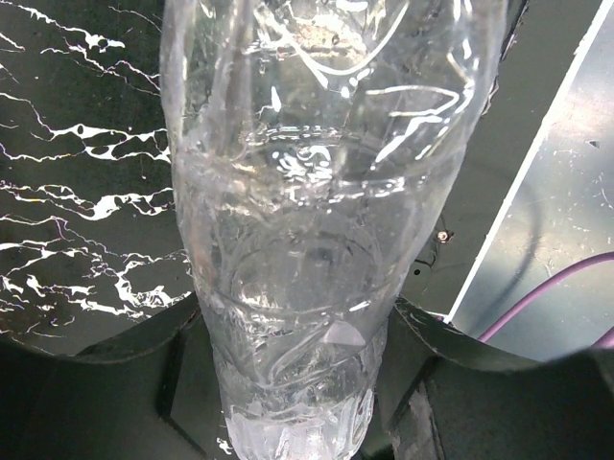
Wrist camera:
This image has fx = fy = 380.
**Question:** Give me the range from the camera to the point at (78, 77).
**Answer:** approx. 0.275m

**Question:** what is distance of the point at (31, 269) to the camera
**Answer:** approx. 0.329m

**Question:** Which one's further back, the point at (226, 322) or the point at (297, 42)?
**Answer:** the point at (226, 322)

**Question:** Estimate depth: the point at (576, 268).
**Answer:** approx. 0.361m

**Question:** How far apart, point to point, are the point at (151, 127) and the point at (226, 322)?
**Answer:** approx. 0.245m

